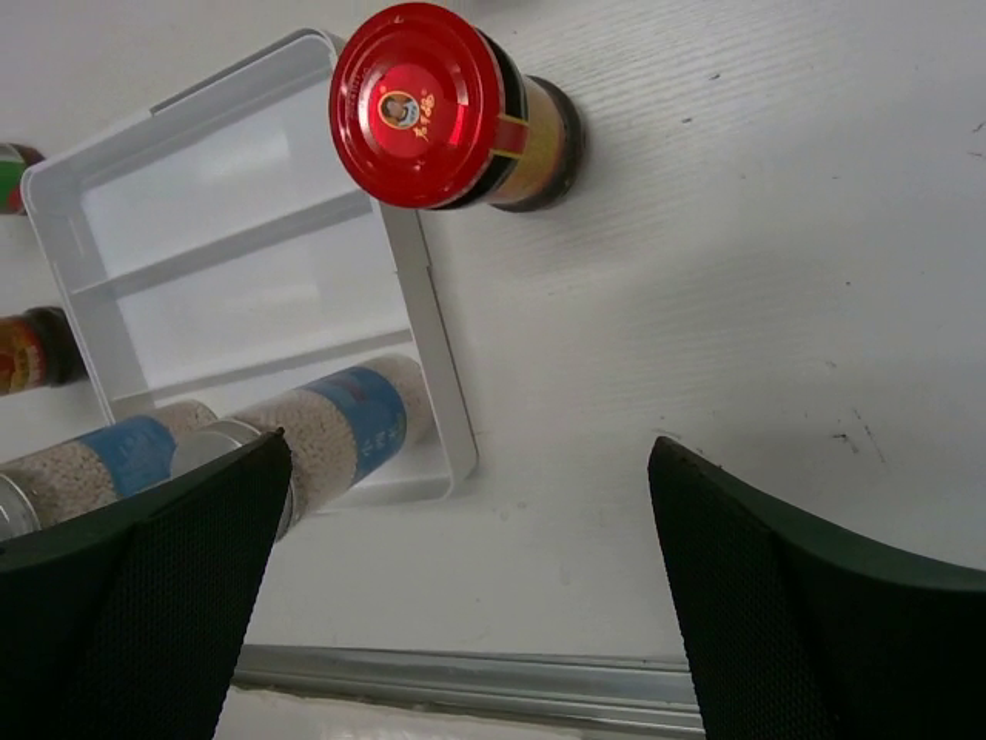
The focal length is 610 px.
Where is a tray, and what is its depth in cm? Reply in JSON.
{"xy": [227, 270], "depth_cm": 41.3}
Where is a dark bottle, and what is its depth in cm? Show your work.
Position in the image: (39, 350)
Endpoints: (30, 310), (43, 385)
Apparent size = sqrt((43 - 30)**2 + (385 - 310)**2) = 76 px
True size ~ 5.8 cm
Distance from the camera = focal length * true size / apparent size = 610 * 5.8 / 76 = 46.6 cm
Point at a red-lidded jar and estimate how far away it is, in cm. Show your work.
Position in the image: (439, 124)
Endpoints: (394, 203), (504, 53)
Apparent size = sqrt((504 - 394)**2 + (203 - 53)**2) = 186 px
True size ~ 6.2 cm
Distance from the camera = focal length * true size / apparent size = 610 * 6.2 / 186 = 20.3 cm
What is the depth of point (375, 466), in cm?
32.3
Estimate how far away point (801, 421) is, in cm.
30.7
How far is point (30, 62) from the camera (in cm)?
44.0
